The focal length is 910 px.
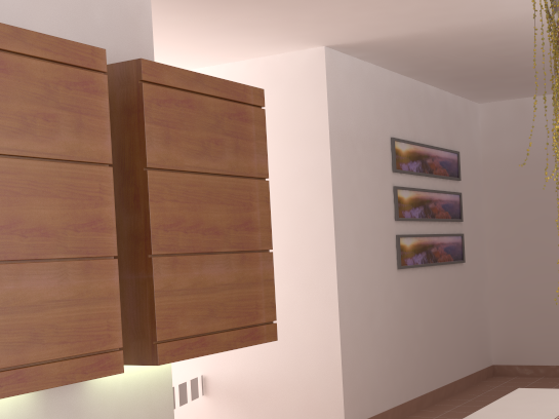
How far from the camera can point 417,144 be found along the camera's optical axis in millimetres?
6945

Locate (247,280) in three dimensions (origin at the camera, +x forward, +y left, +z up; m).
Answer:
(4.14, 0.14, -0.33)

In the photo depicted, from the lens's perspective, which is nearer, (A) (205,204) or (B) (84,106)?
(B) (84,106)

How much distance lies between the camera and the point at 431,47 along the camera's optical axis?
19.5 ft

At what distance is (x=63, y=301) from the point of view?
3153mm

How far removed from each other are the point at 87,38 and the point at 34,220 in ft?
3.70

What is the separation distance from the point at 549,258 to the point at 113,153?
5298 millimetres

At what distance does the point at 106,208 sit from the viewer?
3375 mm

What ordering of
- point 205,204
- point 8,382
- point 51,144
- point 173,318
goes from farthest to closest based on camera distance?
point 205,204 → point 173,318 → point 51,144 → point 8,382

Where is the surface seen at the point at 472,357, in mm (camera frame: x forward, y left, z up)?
(7742, -1670, -1283)

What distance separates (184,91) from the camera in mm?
3841

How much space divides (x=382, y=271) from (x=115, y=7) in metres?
2.92

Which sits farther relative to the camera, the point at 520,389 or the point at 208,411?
the point at 208,411

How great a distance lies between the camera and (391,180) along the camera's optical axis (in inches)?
256

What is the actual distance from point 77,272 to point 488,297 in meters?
5.68

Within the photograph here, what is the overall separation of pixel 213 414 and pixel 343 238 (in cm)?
152

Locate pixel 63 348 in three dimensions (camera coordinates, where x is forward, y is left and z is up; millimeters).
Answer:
(3133, 739, -477)

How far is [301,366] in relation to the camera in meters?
5.81

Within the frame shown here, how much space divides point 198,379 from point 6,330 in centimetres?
340

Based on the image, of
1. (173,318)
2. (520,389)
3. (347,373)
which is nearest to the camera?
(520,389)

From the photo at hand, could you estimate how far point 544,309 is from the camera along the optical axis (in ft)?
26.2

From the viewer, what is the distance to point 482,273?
319 inches

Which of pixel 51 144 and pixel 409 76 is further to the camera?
pixel 409 76
